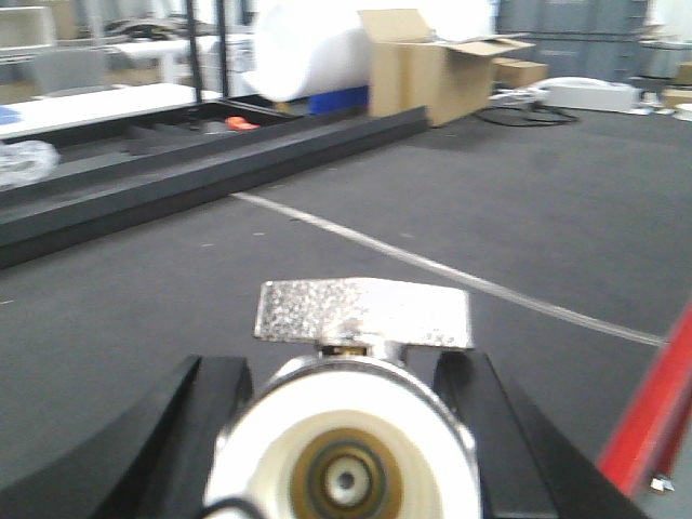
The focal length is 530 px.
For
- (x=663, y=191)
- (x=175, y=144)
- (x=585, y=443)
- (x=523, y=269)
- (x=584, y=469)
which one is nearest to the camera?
(x=584, y=469)

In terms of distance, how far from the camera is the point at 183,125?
1.77 m

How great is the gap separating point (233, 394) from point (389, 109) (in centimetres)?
171.9

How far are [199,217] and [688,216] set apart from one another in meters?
0.94

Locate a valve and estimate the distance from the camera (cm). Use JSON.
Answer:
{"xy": [344, 455], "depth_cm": 10.1}

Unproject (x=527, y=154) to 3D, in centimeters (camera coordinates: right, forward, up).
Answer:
(50.4, 138.9, 21.0)

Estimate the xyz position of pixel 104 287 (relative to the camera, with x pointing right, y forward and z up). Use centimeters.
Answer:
(-35.5, 82.9, -8.2)

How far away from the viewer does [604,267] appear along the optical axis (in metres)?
0.85

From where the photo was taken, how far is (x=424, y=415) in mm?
98

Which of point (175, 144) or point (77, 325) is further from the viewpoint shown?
point (175, 144)

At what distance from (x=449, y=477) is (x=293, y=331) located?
0.06m

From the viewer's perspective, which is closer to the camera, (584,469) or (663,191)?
(584,469)

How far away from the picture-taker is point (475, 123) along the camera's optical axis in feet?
5.56

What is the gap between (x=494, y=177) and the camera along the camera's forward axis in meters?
1.23

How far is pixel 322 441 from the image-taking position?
0.330 ft

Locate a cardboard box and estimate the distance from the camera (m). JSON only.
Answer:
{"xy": [433, 65], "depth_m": 1.618}

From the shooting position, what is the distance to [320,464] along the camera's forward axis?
0.326 ft

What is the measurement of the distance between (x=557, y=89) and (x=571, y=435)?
164.5cm

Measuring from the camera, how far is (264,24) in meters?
1.91
